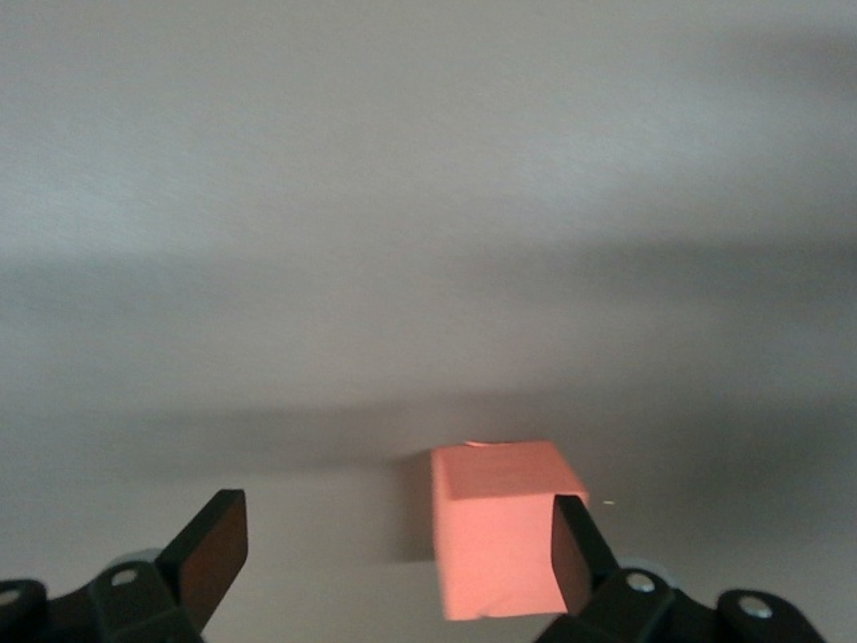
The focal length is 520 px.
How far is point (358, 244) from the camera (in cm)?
25.4
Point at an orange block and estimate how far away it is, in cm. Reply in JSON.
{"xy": [496, 489], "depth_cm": 22.3}
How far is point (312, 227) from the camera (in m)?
0.251
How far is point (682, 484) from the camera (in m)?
0.291
